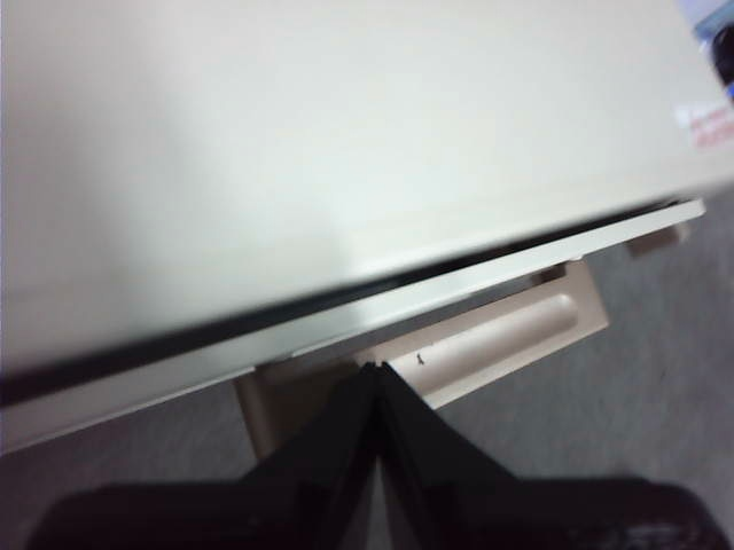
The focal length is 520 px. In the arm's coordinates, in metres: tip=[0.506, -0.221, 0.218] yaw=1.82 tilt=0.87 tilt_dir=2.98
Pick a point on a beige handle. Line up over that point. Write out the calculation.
Beige handle: at (505, 344)
Where the gripper would land: (225, 464)
Gap right in the image ≈ 0.044 m
Gap up in the image ≈ 0.021 m
Image right, in the arm's axes = (cos(yaw), sin(yaw)) = (cos(1.82), sin(1.82)) = (-0.247, 0.969)
Image up, in the arm's axes = (-sin(yaw), cos(yaw)) = (-0.969, -0.247)
Move = gap right · image right + gap up · image up = 0.044 · (-0.247, 0.969) + 0.021 · (-0.969, -0.247) = (-0.031, 0.037) m
New position = tip + move = (0.506, -0.221) + (-0.031, 0.037) = (0.475, -0.184) m
Distance to move = √((-0.031)² + 0.037²) = 0.048 m
Lined up before moving (within 0.02 m)? 0.048 ≥ 0.02, so no
